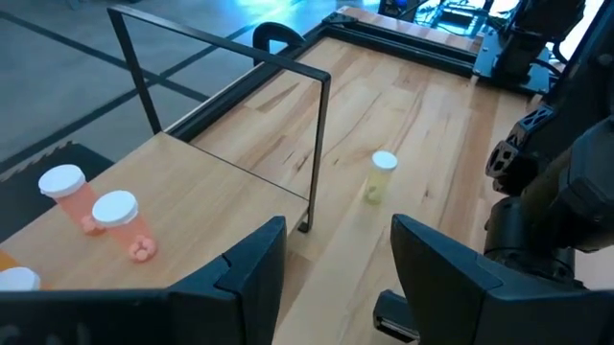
depth at the white cap near (62,180) - 22 centimeters
depth at the pale yellow bottle - 32 centimeters
the white cap near (62,180) L-R distance from jaws - 19 centimeters left
sideways offset of the pale yellow bottle from fingertips - 7 centimeters right
